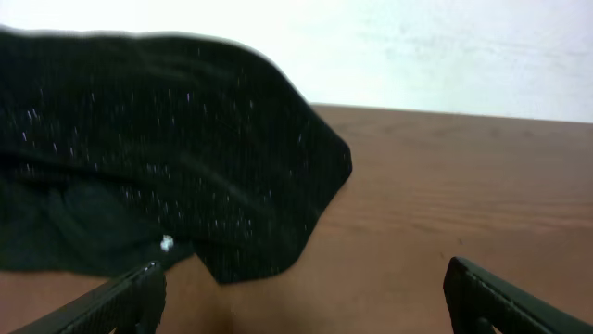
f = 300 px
To center on the speckled garment at 165,140, the arm must translate left.
In the gripper's forward direction, the gap from the tips to the speckled garment at 165,140 measures 19cm.
